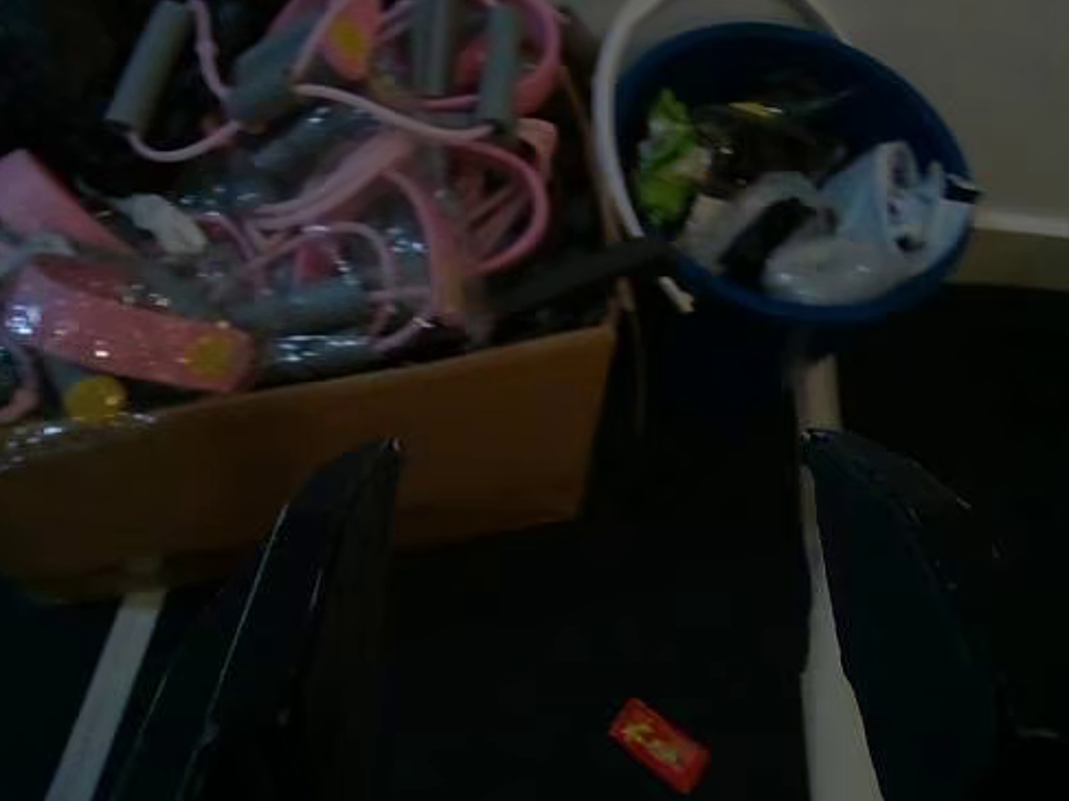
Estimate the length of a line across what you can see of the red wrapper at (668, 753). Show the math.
Real size ~ 8.4 cm
Edge pixels: (618, 716), (701, 777)
Size in the image = sqrt((701 - 618)**2 + (777 - 716)**2) = 103 px
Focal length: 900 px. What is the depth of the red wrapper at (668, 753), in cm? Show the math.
Distance from the camera = focal length * real size / size in the image = 900 * 8.4 / 103 = 73.4 cm
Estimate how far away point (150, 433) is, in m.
0.56
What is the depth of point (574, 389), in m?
0.66
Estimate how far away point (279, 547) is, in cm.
8.3
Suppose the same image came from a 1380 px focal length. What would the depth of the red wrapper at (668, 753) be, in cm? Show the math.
Distance from the camera = focal length * real size / size in the image = 1380 * 8.4 / 103 = 112.5 cm
